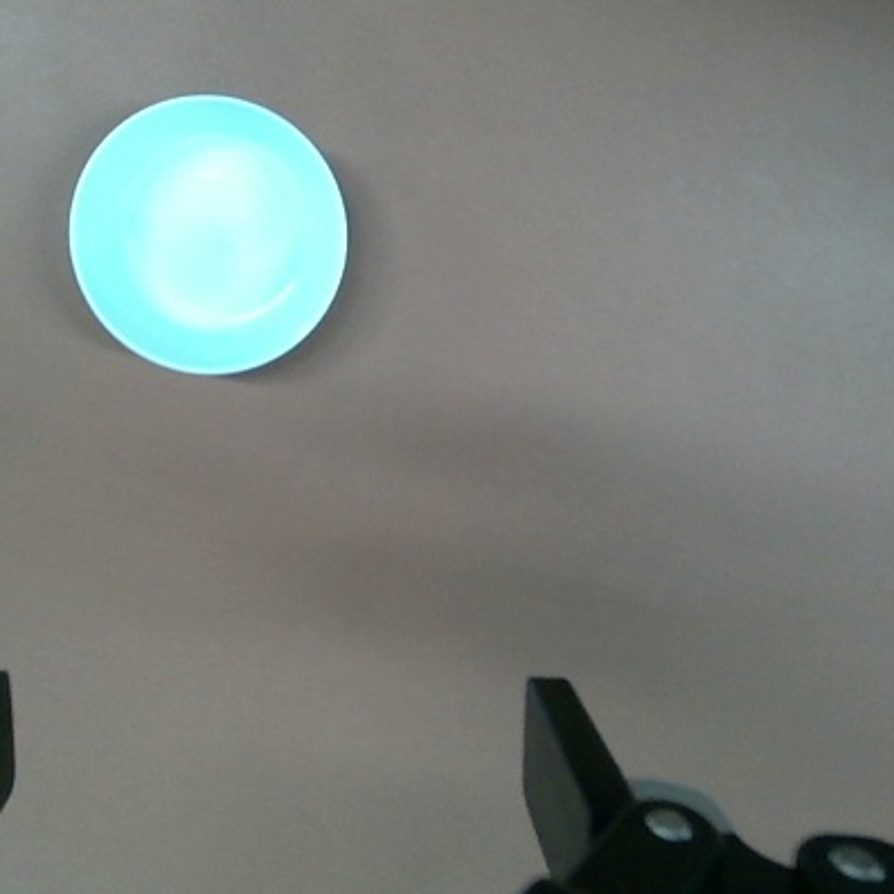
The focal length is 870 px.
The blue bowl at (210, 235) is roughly 12.2 centimeters across.
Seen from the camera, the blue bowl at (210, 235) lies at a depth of 40.9 centimeters.
